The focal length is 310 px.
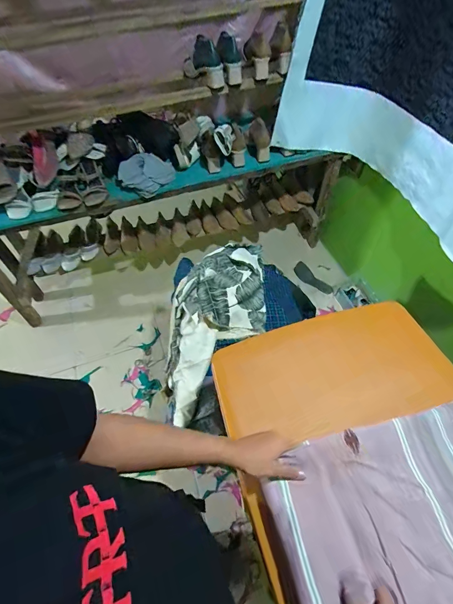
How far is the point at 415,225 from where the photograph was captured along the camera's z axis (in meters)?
1.248

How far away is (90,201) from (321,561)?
3.786 feet

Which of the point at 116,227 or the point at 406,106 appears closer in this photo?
the point at 406,106

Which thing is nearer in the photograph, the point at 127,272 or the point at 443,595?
the point at 443,595

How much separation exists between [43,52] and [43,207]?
433 millimetres

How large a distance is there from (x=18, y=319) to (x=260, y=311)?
1.255 metres

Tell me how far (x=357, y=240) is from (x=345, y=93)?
0.643 m

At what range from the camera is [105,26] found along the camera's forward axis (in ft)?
2.938

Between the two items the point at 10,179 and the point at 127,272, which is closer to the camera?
the point at 10,179

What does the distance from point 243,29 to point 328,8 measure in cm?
31.5

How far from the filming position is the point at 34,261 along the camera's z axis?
4.231ft

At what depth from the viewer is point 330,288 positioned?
64.16 inches

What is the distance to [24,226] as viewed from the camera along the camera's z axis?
3.449ft

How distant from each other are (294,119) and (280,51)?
209 mm

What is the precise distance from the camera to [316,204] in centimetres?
164.3

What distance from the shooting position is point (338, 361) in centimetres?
61.2

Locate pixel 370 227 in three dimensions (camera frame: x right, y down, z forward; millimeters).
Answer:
(659, -343, 1430)

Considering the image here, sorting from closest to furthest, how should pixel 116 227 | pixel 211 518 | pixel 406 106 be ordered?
1. pixel 406 106
2. pixel 211 518
3. pixel 116 227

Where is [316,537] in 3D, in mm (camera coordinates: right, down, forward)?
(144, 376, 497)

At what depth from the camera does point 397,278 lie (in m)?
1.394

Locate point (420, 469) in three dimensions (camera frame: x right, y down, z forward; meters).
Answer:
(0.328, 0.284, 0.527)

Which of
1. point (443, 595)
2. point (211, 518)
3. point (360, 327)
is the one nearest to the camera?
point (443, 595)

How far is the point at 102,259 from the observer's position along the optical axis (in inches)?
63.36
